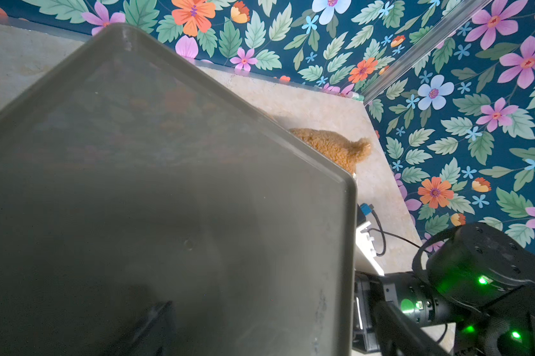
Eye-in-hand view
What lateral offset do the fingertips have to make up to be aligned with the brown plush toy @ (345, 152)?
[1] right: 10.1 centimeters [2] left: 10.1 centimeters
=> 1
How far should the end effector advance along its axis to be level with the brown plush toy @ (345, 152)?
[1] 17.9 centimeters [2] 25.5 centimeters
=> 2
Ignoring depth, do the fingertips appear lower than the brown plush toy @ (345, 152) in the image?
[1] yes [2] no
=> 1
